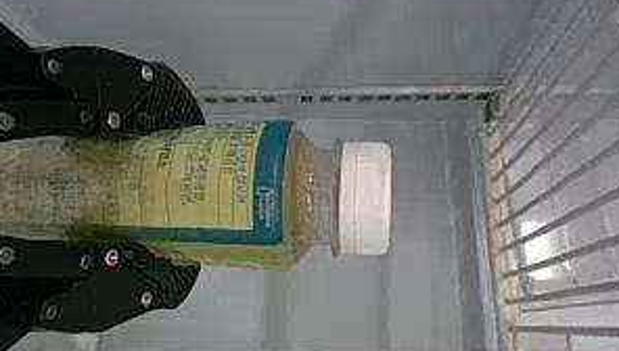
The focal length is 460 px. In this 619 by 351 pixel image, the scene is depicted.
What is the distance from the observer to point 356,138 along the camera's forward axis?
13.95 inches

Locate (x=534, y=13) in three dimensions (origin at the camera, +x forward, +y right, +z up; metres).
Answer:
(0.237, 0.122, 0.088)

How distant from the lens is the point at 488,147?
31.8 centimetres

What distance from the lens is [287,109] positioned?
0.351 m

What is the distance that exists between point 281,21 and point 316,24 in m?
0.020

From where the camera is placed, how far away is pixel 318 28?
10.25 inches

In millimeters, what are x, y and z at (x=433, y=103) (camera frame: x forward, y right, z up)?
(330, 92, 53)

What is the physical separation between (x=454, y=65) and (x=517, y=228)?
0.112 m

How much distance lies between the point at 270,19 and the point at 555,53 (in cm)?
15.2

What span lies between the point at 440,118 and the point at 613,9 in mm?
183

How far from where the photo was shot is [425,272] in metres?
0.323

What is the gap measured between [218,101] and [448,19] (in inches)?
6.95

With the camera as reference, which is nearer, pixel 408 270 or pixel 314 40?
pixel 314 40

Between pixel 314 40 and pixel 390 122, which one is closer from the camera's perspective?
pixel 314 40

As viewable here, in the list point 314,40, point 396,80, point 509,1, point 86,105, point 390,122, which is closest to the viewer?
point 86,105

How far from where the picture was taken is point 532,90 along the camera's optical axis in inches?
9.98

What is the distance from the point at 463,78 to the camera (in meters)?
0.305

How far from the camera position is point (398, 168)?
1.134 ft

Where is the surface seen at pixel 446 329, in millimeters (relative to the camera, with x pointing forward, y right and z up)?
(310, 97, -108)

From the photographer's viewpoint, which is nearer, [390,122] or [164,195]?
[164,195]

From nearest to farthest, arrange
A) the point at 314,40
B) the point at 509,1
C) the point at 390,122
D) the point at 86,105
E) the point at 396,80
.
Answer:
the point at 86,105
the point at 509,1
the point at 314,40
the point at 396,80
the point at 390,122

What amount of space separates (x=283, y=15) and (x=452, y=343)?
241mm

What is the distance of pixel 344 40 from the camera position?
271mm
